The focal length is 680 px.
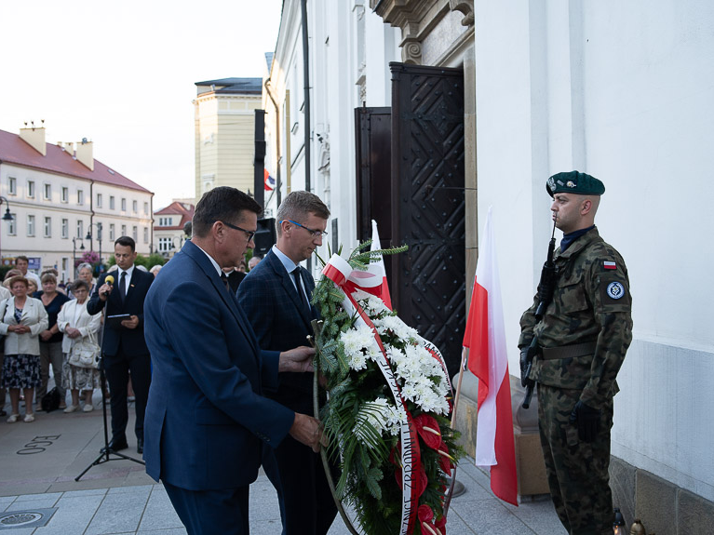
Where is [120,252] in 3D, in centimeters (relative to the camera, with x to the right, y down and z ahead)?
(-243, -15, 703)

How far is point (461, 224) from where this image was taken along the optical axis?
7.80 metres

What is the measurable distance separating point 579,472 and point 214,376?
2.08m

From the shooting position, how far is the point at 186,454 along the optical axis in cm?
266

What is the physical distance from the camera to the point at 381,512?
287 centimetres

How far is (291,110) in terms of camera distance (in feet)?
86.3

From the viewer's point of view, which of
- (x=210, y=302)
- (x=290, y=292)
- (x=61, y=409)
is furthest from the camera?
(x=61, y=409)

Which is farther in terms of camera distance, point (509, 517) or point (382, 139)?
point (382, 139)

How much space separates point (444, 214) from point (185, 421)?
5.47 metres

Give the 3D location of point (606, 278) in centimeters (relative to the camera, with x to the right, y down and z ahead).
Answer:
(124, 6, 337)

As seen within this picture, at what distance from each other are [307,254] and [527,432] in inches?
93.0

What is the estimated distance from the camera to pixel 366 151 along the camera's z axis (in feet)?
31.4

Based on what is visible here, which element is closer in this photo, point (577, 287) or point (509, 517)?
point (577, 287)

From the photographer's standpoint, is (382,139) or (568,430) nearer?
(568,430)

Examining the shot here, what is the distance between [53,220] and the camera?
210 ft

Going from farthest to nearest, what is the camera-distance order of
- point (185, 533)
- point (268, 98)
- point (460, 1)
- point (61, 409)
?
1. point (268, 98)
2. point (61, 409)
3. point (460, 1)
4. point (185, 533)

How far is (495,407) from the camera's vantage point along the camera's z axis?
4.60 meters

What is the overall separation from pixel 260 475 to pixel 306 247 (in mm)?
3206

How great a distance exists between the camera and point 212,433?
2.67 m

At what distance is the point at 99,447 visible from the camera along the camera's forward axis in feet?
23.9

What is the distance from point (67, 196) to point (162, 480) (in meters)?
69.7

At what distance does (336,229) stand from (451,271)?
257 inches

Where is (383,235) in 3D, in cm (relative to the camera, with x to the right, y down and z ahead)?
(39, -47, 1005)
